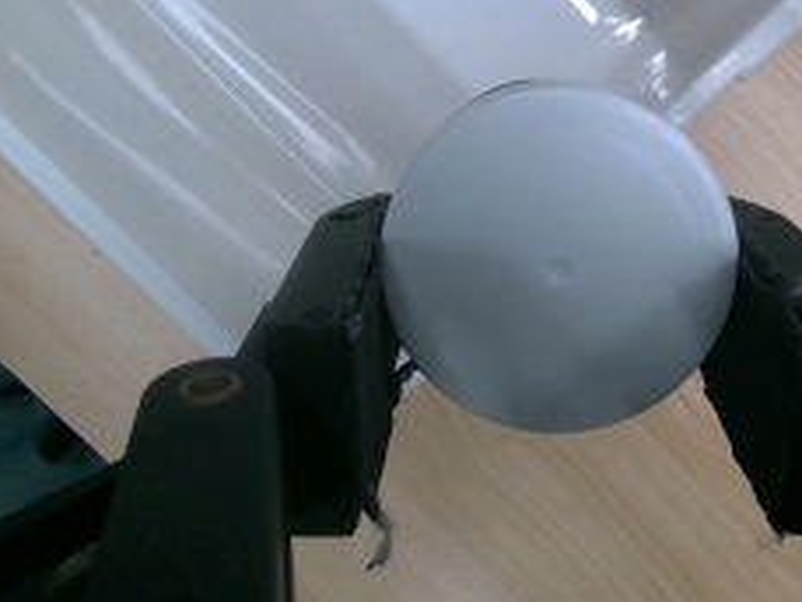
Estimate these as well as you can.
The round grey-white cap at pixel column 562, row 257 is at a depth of 8.8 centimetres.
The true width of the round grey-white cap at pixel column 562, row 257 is 4.1 centimetres.
